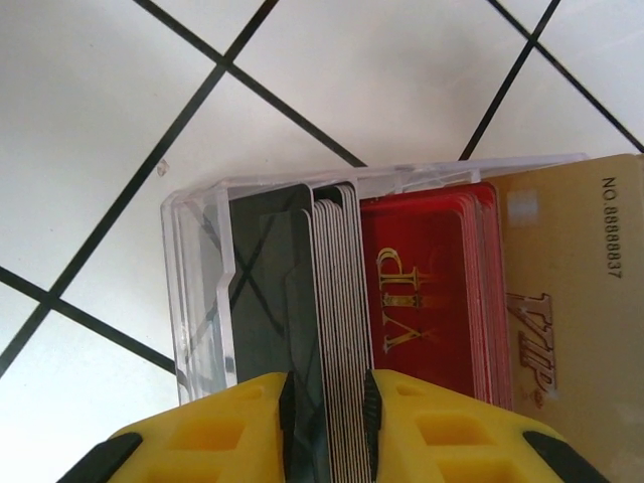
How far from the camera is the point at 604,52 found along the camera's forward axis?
0.637 ft

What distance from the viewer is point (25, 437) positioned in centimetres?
12.5

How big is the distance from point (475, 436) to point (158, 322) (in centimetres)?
10.8

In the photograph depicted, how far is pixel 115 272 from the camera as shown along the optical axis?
0.133 meters

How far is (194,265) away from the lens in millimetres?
140

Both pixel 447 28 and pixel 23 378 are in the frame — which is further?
pixel 447 28

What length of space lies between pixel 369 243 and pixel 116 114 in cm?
9.6

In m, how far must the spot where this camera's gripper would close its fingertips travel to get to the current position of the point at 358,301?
0.022

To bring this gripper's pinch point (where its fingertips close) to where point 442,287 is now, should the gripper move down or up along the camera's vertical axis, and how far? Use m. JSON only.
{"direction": "up", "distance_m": 0.024}

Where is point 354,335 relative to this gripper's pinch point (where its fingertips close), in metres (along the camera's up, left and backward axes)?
(0.013, -0.006, -0.001)

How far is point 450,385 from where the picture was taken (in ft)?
0.322

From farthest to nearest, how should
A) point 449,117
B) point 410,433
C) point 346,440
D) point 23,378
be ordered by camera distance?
point 449,117 > point 23,378 > point 346,440 > point 410,433

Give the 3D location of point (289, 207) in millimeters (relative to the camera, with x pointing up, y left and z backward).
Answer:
(9, 8, -97)

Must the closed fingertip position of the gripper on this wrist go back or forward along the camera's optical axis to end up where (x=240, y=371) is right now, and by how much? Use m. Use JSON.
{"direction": "forward", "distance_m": 0.024}

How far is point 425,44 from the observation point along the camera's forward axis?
6.55 inches

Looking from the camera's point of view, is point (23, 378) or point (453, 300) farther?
point (23, 378)

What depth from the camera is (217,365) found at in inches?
5.57

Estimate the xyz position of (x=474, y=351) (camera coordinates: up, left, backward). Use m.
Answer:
(-0.025, -0.037, -0.095)

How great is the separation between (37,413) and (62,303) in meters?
0.036

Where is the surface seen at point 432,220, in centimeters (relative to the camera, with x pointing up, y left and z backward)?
(0.6, -2.7, -9.9)

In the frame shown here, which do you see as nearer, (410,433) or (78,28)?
(410,433)

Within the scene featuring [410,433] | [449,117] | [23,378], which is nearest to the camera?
[410,433]

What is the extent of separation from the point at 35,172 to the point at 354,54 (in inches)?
4.78

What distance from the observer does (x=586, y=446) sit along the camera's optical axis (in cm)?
10.2

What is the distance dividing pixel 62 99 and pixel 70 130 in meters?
0.010

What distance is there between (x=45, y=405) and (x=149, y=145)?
0.091 m

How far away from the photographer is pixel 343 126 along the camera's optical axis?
0.156 meters
